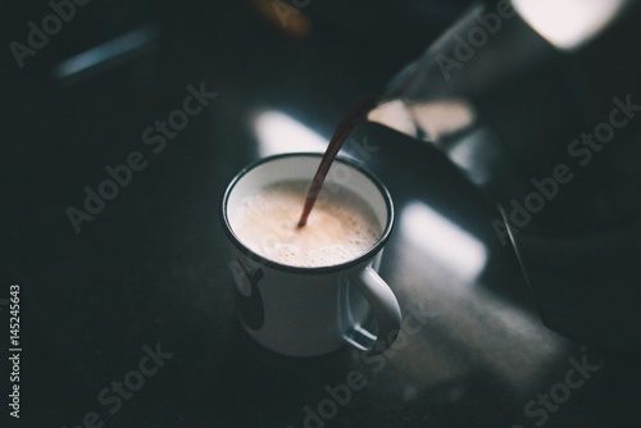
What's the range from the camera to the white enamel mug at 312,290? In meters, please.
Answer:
0.406 m
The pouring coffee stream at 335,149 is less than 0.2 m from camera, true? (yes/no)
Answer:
No
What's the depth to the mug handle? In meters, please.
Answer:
0.408 m
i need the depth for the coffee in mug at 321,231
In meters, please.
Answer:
0.459 m
